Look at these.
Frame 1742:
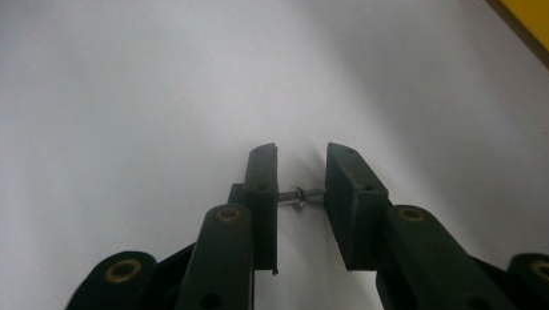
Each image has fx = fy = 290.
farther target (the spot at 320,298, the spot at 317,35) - the spot at 317,35
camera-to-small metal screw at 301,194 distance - 10 cm
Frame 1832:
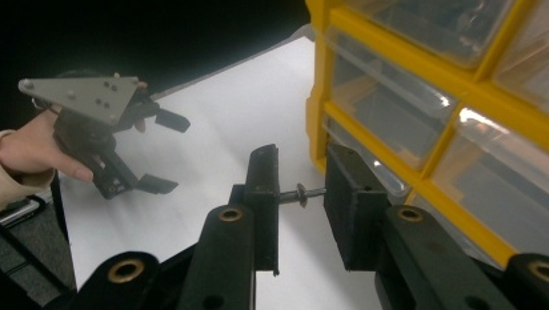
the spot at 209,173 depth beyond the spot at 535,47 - 27 cm
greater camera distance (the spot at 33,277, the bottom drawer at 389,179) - the spot at 33,277
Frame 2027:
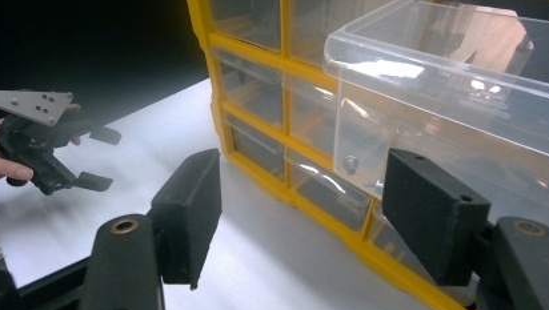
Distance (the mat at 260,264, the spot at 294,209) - 9 cm
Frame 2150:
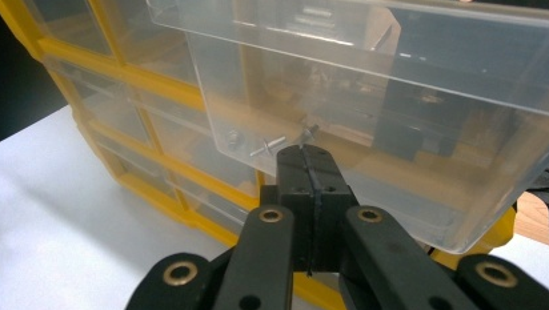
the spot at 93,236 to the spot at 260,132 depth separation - 20 cm
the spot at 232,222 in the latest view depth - 31 cm
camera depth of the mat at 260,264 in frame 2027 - 35 cm
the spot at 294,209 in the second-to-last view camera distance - 41 cm
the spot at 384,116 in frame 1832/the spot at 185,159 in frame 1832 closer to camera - the spot at 384,116 in frame 1832
